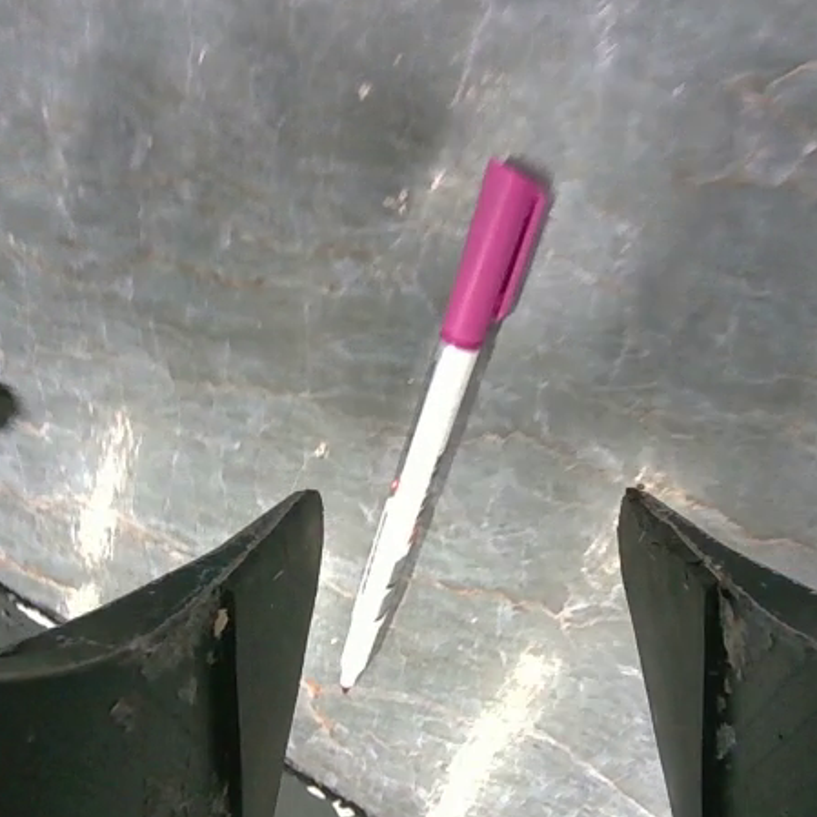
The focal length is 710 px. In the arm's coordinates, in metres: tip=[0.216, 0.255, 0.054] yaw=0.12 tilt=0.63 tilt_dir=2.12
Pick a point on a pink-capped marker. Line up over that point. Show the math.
Pink-capped marker: pixel (512, 202)
Where the gripper would land: (516, 444)
Offset right in the picture ≈ 0.001 m
Offset up in the picture ≈ 0.061 m
Picture right, in the arm's axes = (cos(yaw), sin(yaw)) = (cos(0.12), sin(0.12)) = (0.993, 0.120)
Picture up, in the arm's axes = (-sin(yaw), cos(yaw)) = (-0.120, 0.993)
Move = offset right * picture right + offset up * picture up = 0.001 * (0.993, 0.120) + 0.061 * (-0.120, 0.993) = (-0.006, 0.061) m
New position = tip + move = (0.216, 0.255) + (-0.006, 0.061) = (0.210, 0.316) m
Length of the move = sqrt((-0.006)^2 + 0.061^2) = 0.061 m
Lined up to begin with (within 0.02 m)? 0.061 >= 0.02, so no
